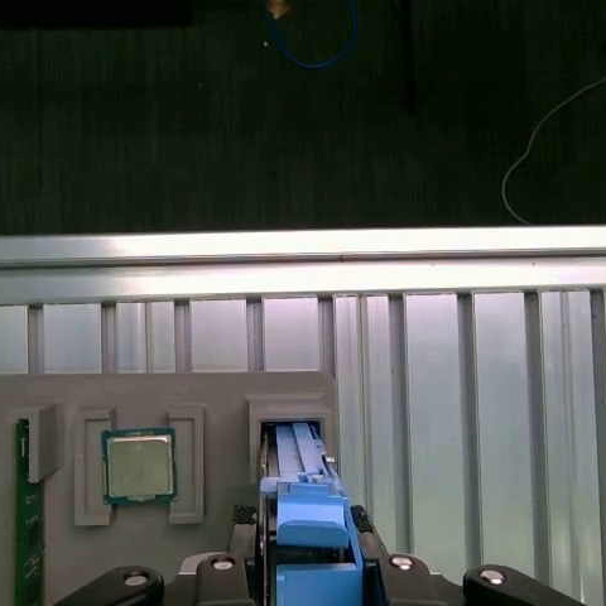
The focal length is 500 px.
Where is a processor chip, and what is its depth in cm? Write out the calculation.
Location: (138, 455)
Endpoints: (138, 430), (140, 501)
Apparent span = √((140 - 138)² + (501 - 430)²) = 71 px
Actual span ≈ 3.6 cm
Depth = focal length · actual span / apparent span = 500 · 3.6 / 71 = 25.4 cm
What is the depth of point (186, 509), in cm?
25.2
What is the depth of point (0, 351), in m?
0.267
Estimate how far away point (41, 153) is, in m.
1.076
